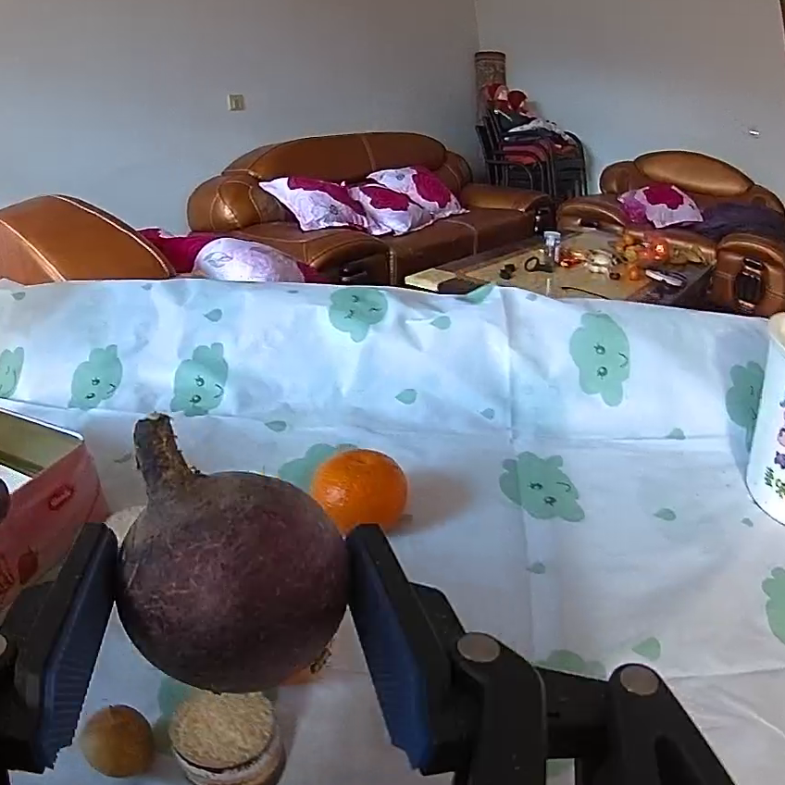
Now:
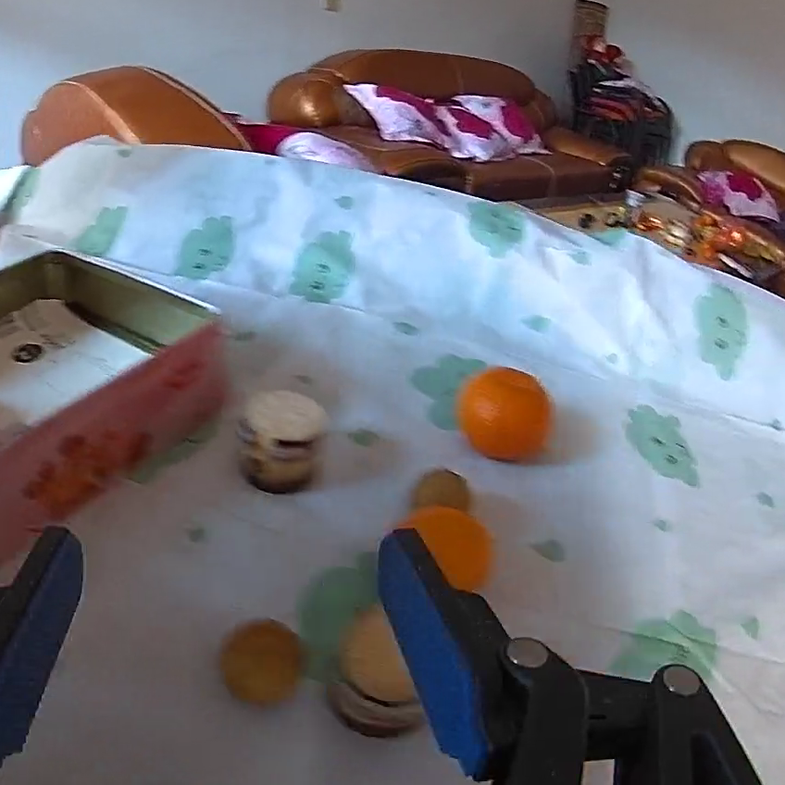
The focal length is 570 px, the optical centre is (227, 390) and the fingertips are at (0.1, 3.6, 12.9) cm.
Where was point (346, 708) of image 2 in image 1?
[190, 776]
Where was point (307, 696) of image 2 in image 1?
[161, 767]
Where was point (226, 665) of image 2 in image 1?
[83, 745]
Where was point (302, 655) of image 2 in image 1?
[154, 732]
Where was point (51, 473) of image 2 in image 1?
out of view
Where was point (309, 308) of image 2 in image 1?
[185, 422]
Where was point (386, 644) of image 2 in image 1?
[208, 718]
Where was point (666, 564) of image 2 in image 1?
[543, 606]
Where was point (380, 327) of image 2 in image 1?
[250, 428]
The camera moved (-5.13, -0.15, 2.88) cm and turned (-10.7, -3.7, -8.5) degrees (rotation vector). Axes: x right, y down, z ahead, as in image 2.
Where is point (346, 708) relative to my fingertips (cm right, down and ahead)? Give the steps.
Match in image 1: (190, 776)
Lens distortion: too large to triangulate
Depth by eye ≈ 14.3 cm
Right of the camera ≈ 3.4 cm
Down from the camera ≈ 9.2 cm
From the fingertips = (right, down, depth) − fingertips = (3.4, 9.2, 14.3) − (0.1, 3.6, 12.9) = (3.3, 5.6, 1.4) cm
Between the fingers? no
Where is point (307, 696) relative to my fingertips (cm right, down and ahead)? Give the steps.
Match in image 1: (161, 767)
Lens distortion: too large to triangulate
Depth by eye ≈ 15.7 cm
Right of the camera ≈ 2.5 cm
Down from the camera ≈ 9.5 cm
From the fingertips = (right, down, depth) − fingertips = (2.5, 9.5, 15.7) − (0.1, 3.6, 12.9) = (2.4, 5.9, 2.8) cm
Between the fingers? no
